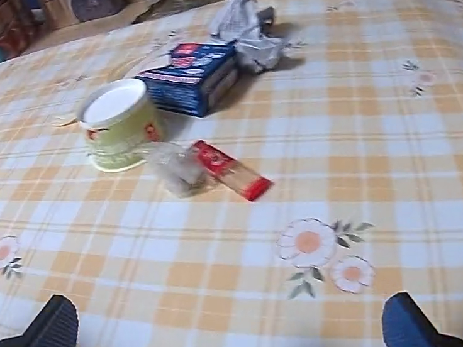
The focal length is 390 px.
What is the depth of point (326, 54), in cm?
42.3
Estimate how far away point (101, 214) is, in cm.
31.7
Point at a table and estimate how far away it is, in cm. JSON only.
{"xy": [420, 142], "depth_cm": 29.7}
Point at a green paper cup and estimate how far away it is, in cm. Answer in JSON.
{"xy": [121, 129], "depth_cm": 32.7}
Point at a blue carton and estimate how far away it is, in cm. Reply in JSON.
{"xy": [190, 79], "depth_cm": 36.3}
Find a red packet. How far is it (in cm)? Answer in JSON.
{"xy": [231, 170], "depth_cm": 31.4}
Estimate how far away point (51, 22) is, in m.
0.87
